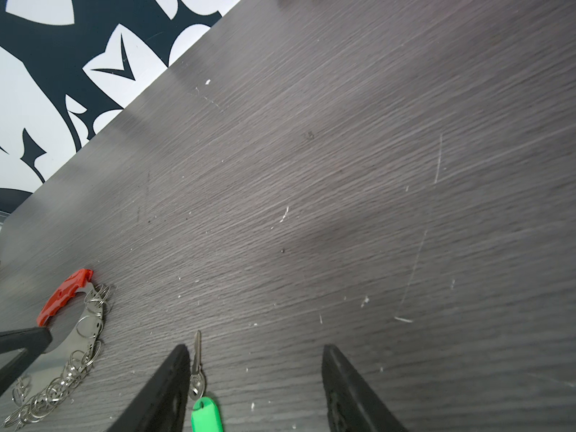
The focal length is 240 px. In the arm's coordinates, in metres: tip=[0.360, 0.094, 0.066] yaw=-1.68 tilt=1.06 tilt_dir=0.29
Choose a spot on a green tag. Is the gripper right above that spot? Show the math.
Green tag: pixel (205, 410)
Going straight down, the gripper lands at: (308, 354)
Error right in the picture ≈ -0.070 m
Error up in the picture ≈ -0.029 m
Picture right, in the arm's axes = (cos(yaw), sin(yaw)) = (cos(-1.68), sin(-1.68)) = (-0.109, -0.994)
Picture up, in the arm's axes = (-sin(yaw), cos(yaw)) = (0.994, -0.109)
Move = error right * picture right + error up * picture up = -0.070 * (-0.109, -0.994) + (-0.029) * (0.994, -0.109) = (-0.021, 0.073) m
Goal = tip + move = (0.360, 0.094) + (-0.021, 0.073) = (0.339, 0.167) m
Distance to move = sqrt((-0.021)^2 + 0.073^2) = 0.076 m
Lined up (within 0.02 m)? 0.076 >= 0.02, so no
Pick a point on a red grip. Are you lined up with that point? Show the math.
Red grip: pixel (75, 282)
Going straight down, the gripper lands at: (308, 354)
Error right in the picture ≈ -0.289 m
Error up in the picture ≈ 0.074 m
Picture right, in the arm's axes = (cos(yaw), sin(yaw)) = (cos(-1.68), sin(-1.68)) = (-0.109, -0.994)
Picture up, in the arm's axes = (-sin(yaw), cos(yaw)) = (0.994, -0.109)
Move = error right * picture right + error up * picture up = -0.289 * (-0.109, -0.994) + 0.074 * (0.994, -0.109) = (0.105, 0.279) m
Goal = tip + move = (0.360, 0.094) + (0.105, 0.279) = (0.465, 0.373) m
Distance to move = sqrt(0.105^2 + 0.279^2) = 0.298 m
Lined up (within 0.02 m)? 0.298 >= 0.02, so no
